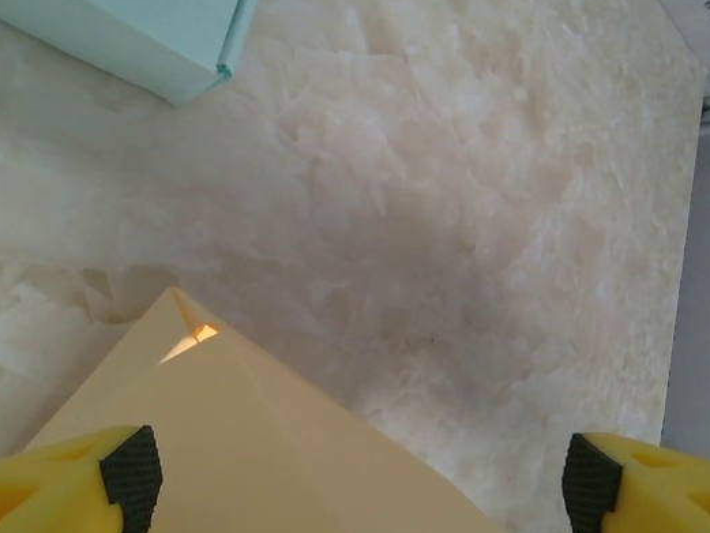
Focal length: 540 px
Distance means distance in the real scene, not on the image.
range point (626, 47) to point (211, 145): 44.7 cm
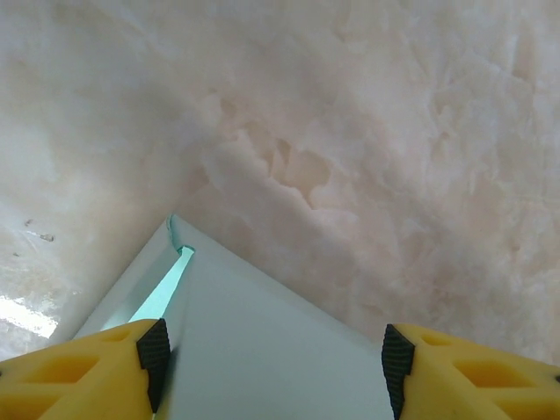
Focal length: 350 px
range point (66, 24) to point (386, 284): 22.9 cm
